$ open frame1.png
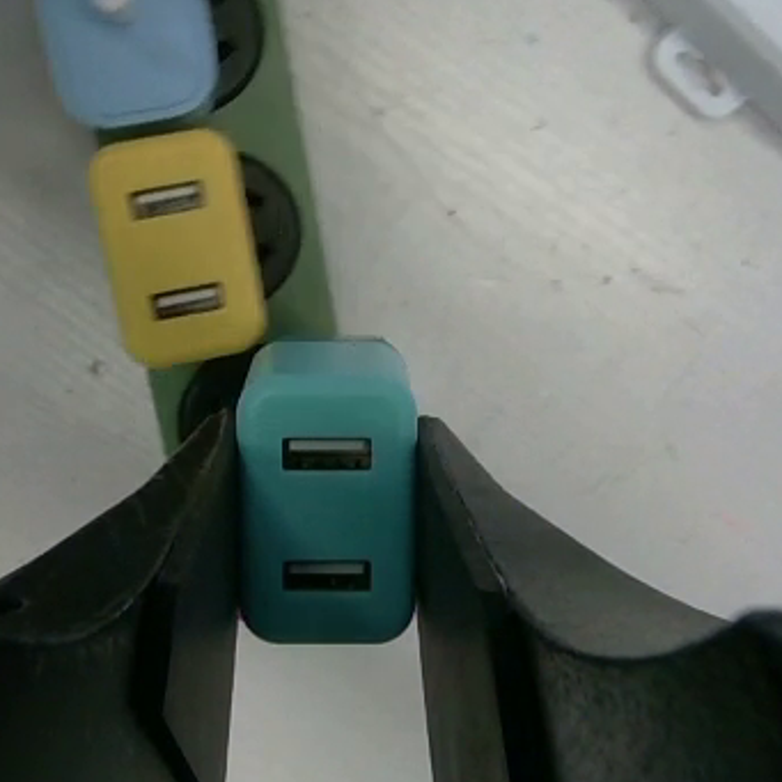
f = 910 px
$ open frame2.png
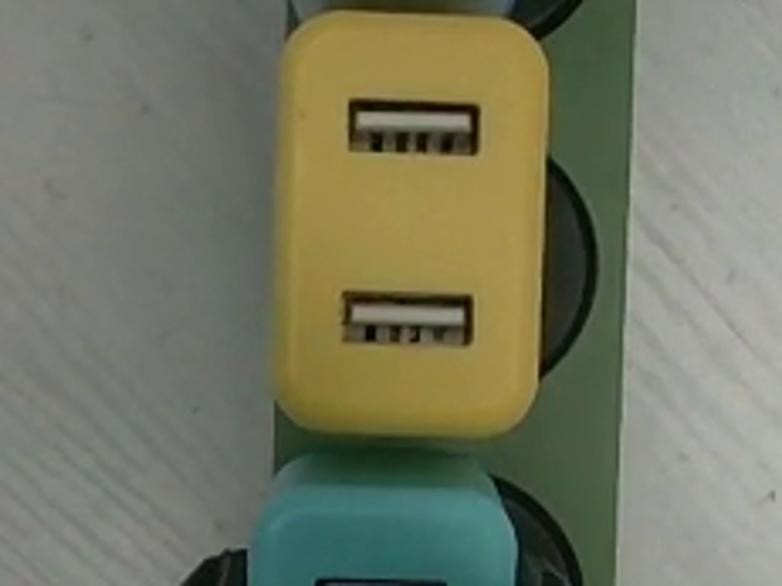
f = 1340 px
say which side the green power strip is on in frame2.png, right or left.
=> right
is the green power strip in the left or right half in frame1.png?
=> left
